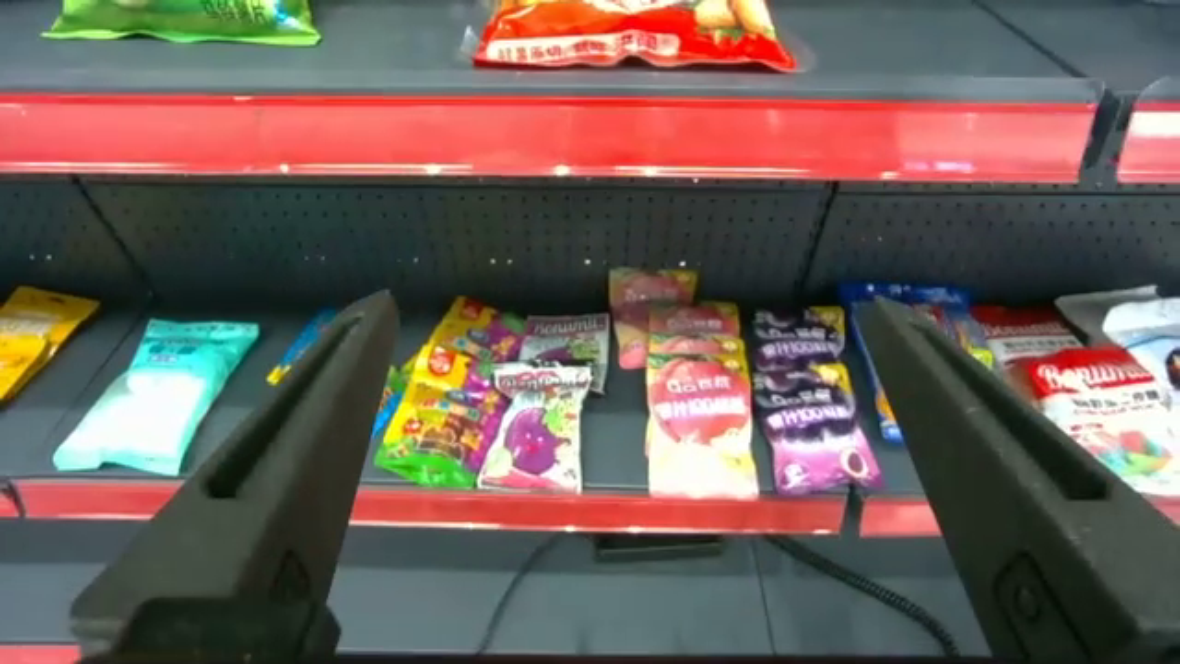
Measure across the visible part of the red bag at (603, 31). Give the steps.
Real size ≈ 16.1 cm
Edges: (486, 29), (775, 35)
Size in pixels = √((775 - 486)² + (35 - 29)²) = 289 px
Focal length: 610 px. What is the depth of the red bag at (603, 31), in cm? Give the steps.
Depth = focal length × real size / size in pixels = 610 × 16.1 / 289 = 34.0 cm
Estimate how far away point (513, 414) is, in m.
0.66
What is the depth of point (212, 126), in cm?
33.2
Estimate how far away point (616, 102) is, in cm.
31.9
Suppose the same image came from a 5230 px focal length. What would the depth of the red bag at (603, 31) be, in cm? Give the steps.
Depth = focal length × real size / size in pixels = 5230 × 16.1 / 289 = 291.4 cm
